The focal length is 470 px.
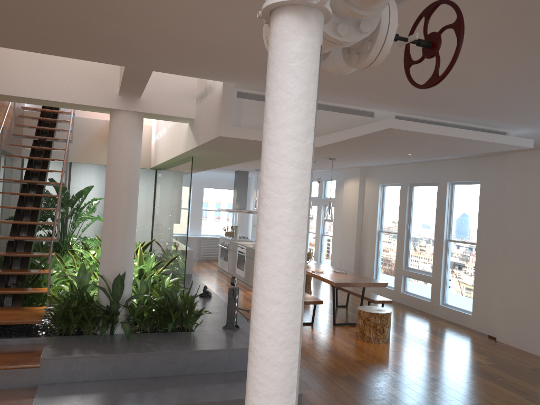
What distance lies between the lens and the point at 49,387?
3763 millimetres

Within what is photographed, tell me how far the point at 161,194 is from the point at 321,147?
3.25 metres

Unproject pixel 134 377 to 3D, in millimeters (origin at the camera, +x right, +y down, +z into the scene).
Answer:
(-1179, 1529, 4078)

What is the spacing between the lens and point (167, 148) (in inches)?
259

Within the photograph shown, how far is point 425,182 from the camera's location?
8608 mm

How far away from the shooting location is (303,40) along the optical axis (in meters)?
0.87

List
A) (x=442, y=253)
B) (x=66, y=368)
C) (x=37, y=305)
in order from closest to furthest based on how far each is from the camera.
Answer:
(x=66, y=368), (x=37, y=305), (x=442, y=253)

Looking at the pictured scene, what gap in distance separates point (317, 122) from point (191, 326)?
244 cm

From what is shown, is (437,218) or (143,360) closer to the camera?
(143,360)

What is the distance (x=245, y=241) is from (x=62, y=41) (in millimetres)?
8421

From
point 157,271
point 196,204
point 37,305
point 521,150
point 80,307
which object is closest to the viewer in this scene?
point 80,307

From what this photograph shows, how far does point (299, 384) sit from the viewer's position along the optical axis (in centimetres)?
458

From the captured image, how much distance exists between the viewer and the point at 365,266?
10.3 meters

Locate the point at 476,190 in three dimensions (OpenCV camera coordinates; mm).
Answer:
(3350, -193, 7588)

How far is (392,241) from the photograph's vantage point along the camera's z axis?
31.4 feet

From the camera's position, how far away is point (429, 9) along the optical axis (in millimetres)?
1438

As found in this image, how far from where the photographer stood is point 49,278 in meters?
4.77

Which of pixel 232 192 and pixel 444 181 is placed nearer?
pixel 444 181

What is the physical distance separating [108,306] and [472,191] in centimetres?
592

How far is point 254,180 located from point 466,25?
11.5m

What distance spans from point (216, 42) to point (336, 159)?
4.64 m

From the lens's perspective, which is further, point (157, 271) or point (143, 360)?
point (157, 271)

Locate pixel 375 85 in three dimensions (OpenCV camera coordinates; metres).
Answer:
(0.81, -0.90, 3.60)
